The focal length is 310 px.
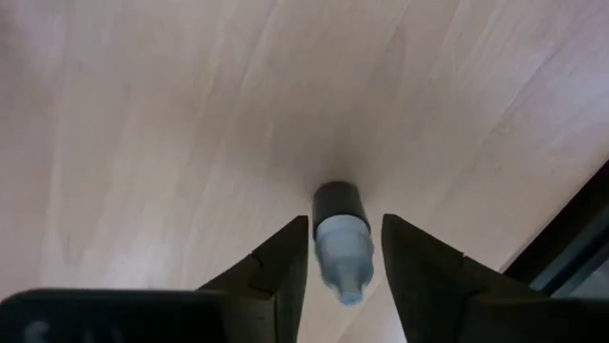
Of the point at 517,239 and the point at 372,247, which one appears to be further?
the point at 517,239

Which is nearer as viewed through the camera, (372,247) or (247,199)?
(372,247)

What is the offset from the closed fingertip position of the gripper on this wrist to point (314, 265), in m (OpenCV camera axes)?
(-0.007, 0.020, 0.023)

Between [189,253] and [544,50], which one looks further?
[189,253]

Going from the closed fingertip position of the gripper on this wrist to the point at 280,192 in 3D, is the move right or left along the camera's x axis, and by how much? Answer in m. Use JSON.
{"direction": "left", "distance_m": 0.021}

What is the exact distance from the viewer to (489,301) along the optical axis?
4.2 centimetres

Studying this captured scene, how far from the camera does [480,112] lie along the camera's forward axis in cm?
10.6

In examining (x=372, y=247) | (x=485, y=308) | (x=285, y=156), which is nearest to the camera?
(x=485, y=308)

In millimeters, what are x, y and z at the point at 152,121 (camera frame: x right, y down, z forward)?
(-55, -19, 108)

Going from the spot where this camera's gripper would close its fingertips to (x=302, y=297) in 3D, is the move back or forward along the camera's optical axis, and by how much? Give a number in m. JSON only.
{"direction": "back", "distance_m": 0.022}

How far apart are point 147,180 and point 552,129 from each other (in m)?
0.150

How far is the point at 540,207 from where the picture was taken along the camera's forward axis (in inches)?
4.76

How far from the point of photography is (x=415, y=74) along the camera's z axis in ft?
0.330

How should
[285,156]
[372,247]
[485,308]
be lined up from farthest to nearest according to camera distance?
[285,156], [372,247], [485,308]

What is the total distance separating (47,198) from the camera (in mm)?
122

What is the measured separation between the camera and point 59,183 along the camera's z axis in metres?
0.119

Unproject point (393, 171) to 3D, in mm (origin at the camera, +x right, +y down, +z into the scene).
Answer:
(32, -1, 115)

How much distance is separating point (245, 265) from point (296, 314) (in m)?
0.023

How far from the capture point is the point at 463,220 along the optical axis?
12.4cm

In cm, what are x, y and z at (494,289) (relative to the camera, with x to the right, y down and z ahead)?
(3.5, 2.2, 5.7)

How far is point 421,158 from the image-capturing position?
0.370 ft

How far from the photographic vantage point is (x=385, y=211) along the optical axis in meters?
0.122

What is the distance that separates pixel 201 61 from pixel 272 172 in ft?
0.148

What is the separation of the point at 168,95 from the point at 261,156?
0.037m

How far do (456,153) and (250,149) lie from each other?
7.5 centimetres

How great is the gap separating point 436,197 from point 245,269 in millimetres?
84

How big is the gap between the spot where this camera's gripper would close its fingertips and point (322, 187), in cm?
1.7
